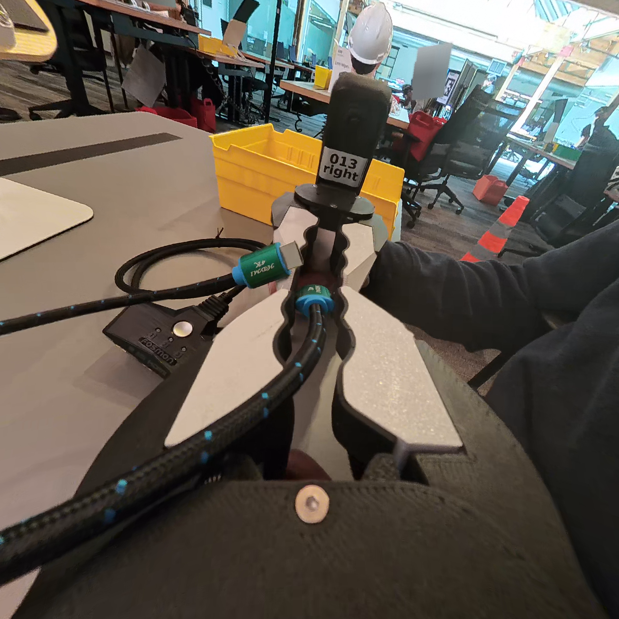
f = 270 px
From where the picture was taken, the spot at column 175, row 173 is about 52.6cm away.
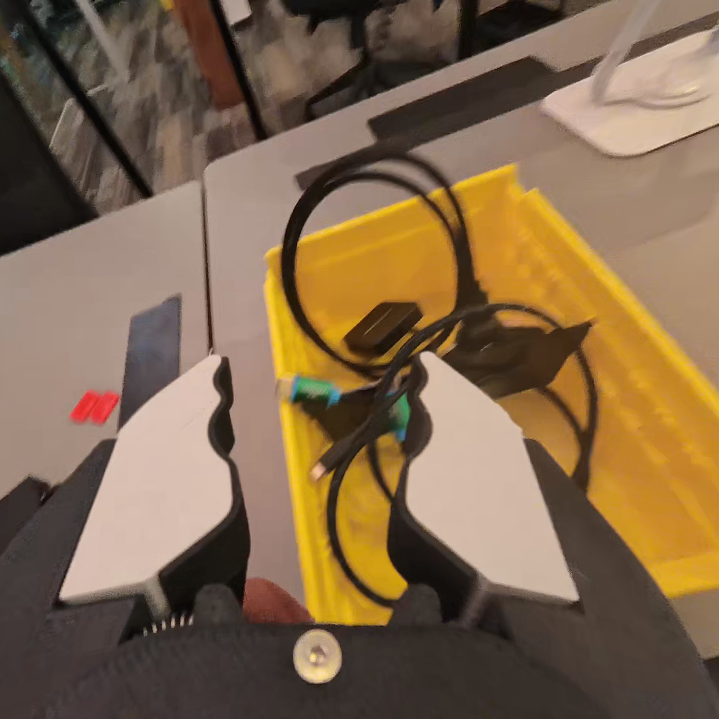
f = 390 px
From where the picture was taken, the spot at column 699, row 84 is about 49.5cm away.
